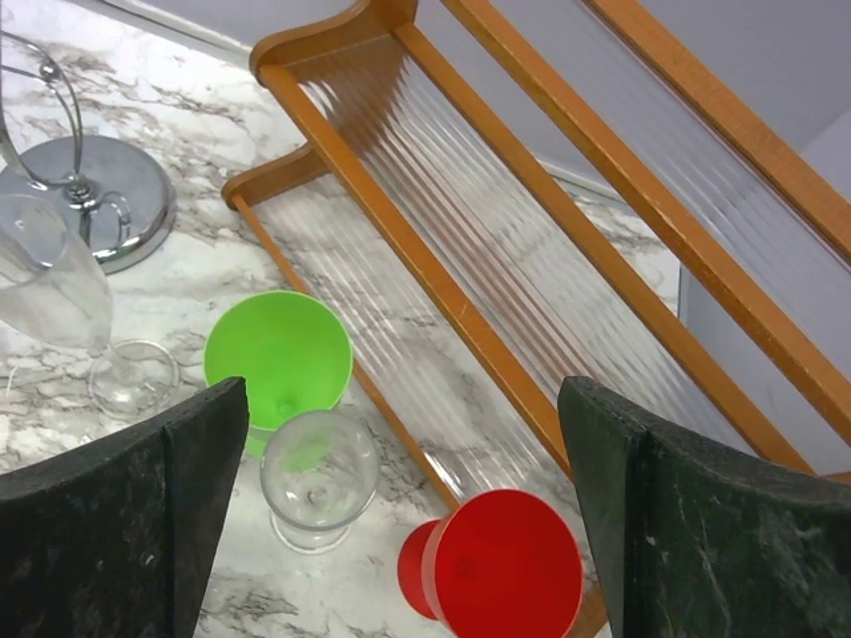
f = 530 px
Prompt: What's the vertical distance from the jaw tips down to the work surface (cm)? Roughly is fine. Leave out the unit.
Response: 31

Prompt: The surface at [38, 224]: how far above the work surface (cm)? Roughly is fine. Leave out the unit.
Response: 20

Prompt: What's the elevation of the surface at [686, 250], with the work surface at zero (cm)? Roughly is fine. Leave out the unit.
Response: 29

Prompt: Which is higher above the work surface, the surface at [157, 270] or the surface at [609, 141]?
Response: surface at [609, 141]

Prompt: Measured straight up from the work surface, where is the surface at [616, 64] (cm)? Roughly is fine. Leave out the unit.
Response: 27

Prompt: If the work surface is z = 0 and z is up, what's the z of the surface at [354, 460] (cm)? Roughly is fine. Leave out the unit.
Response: 20

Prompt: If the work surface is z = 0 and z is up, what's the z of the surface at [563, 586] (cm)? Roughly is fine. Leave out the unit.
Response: 16

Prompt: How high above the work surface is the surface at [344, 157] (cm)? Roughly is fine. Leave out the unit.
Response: 16

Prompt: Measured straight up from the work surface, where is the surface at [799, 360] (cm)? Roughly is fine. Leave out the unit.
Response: 29

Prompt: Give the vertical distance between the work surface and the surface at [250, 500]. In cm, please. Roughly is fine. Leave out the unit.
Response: 0

